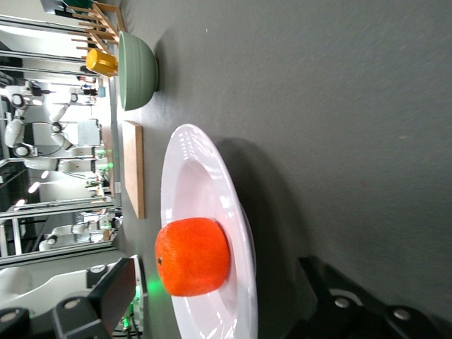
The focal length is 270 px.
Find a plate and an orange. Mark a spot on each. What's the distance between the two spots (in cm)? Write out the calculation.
Plate: at (198, 188), depth ≈ 27.0 cm
Orange: at (192, 250), depth ≈ 21.5 cm
Offset in the image plane ≈ 4.5 cm
Depth offset = 27.0 - 21.5 = 5.5 cm
Total distance = sqrt(offset in the image plane^2 + depth offset^2) = sqrt(4.5^2 + 5.5^2) = 7.1 cm
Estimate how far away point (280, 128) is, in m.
0.171
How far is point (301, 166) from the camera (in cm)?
15.5
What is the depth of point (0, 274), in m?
0.742
